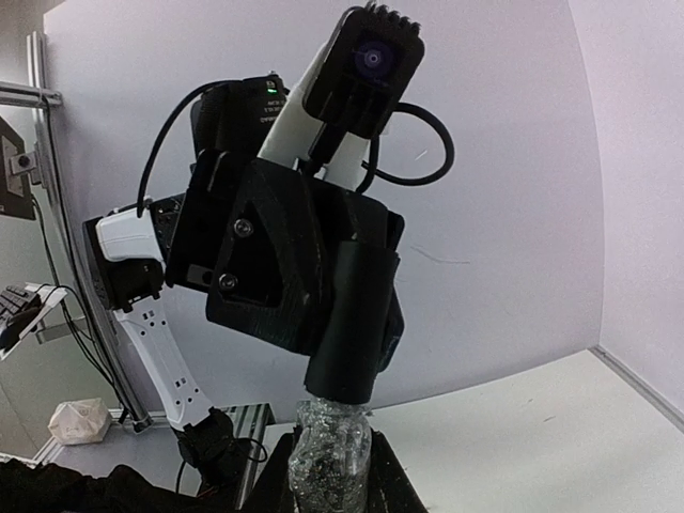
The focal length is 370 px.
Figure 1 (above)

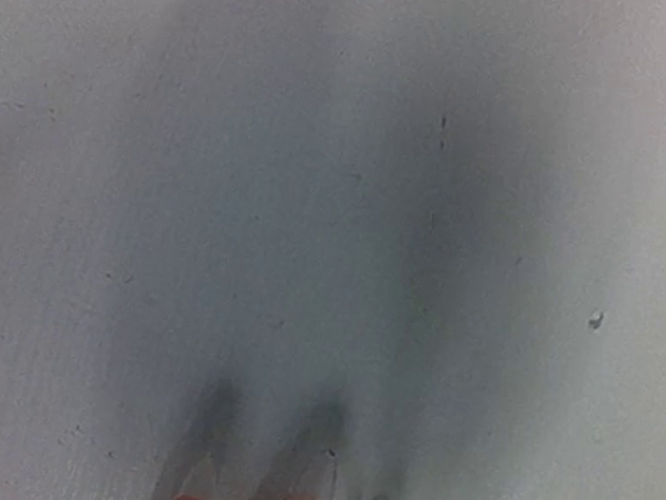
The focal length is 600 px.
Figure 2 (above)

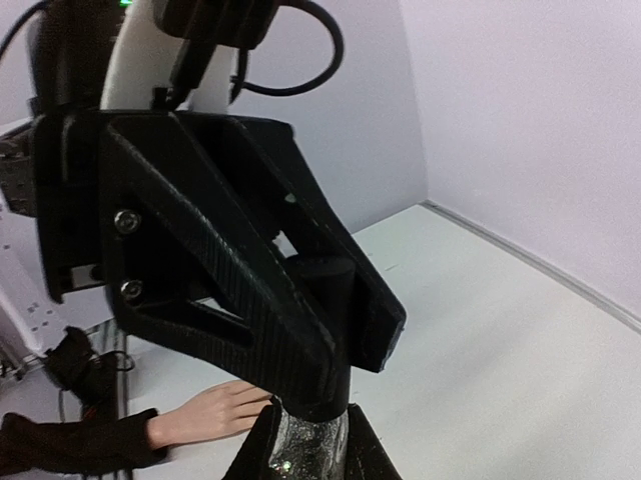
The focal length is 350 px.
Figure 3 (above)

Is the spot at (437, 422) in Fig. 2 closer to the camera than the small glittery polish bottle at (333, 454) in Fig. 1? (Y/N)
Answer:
N
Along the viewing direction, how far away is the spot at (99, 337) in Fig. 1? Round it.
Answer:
around 0.64 m
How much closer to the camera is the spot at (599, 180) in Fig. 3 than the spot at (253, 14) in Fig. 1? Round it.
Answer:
0.15 m
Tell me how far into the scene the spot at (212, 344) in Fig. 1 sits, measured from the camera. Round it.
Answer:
around 0.68 m
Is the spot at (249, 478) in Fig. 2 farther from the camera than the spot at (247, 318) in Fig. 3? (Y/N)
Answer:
Y
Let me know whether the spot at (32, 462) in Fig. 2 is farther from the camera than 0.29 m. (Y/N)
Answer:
N
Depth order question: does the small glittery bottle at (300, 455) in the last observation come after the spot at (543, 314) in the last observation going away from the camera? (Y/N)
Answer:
N
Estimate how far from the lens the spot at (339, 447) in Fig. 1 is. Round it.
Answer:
around 0.07 m
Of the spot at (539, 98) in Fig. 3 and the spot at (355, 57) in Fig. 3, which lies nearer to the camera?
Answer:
the spot at (539, 98) in Fig. 3
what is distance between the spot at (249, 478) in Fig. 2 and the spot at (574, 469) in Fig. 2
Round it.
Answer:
around 0.08 m
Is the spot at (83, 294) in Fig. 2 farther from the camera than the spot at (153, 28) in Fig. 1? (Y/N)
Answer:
N
